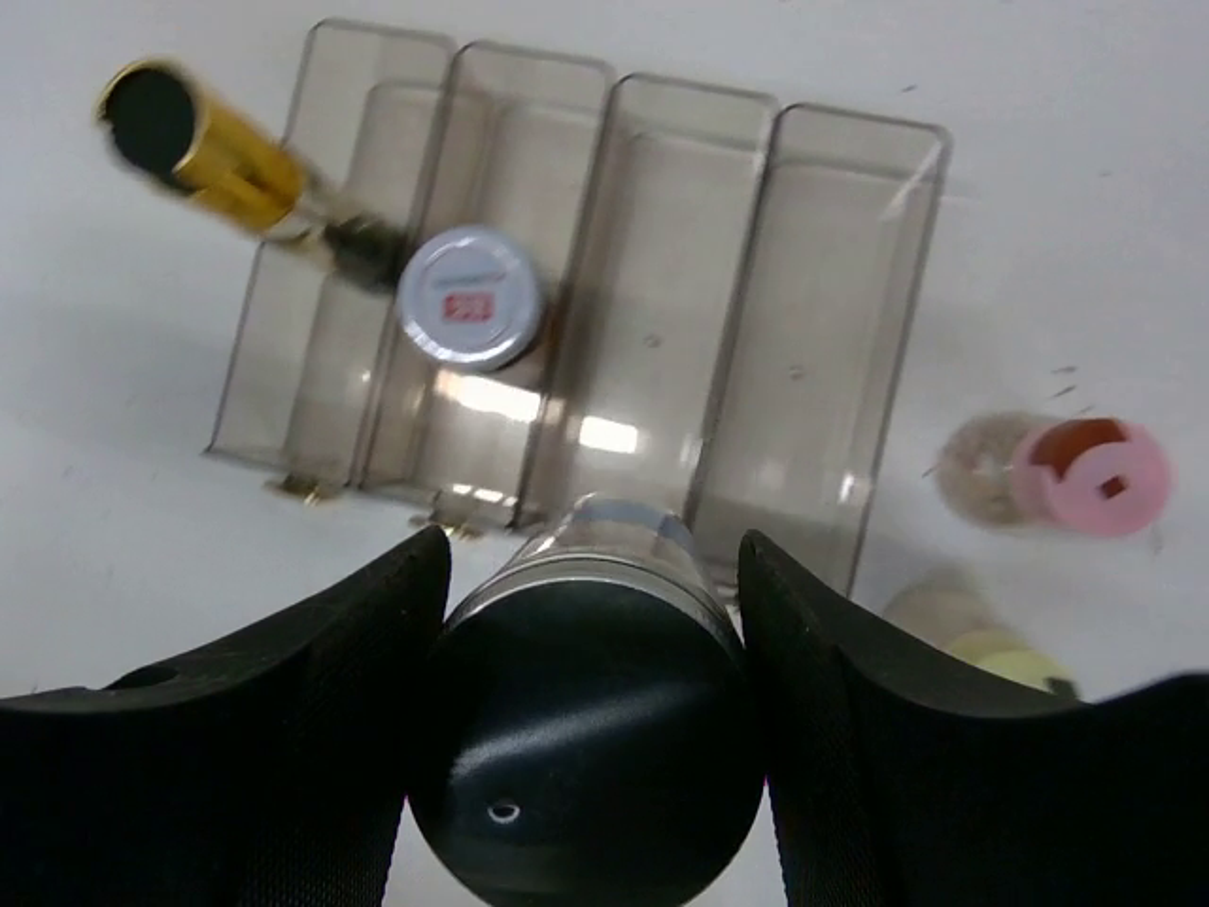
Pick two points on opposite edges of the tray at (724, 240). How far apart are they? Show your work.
True size ≈ 25.4 cm
Edge pixels: (530, 526), (631, 76)
Apparent size = √((631 − 530)² + (526 − 76)²) = 461 px
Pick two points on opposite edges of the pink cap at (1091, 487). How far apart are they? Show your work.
True size ≈ 4.4 cm
Edge pixels: (1091, 420), (1091, 535)
Apparent size = 535 − 420 = 115 px
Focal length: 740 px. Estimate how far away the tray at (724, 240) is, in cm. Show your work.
Depth = focal length × true size / apparent size = 740 × 25.4 / 461 = 40.8 cm
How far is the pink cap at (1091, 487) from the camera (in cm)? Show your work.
Depth = focal length × true size / apparent size = 740 × 4.4 / 115 = 28.3 cm
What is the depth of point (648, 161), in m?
0.410
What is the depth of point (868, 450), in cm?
39.5
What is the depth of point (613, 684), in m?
0.103
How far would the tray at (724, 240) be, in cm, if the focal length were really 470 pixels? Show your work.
Depth = focal length × true size / apparent size = 470 × 25.4 / 461 = 25.9 cm
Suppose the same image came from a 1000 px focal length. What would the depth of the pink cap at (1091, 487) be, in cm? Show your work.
Depth = focal length × true size / apparent size = 1000 × 4.4 / 115 = 38.3 cm
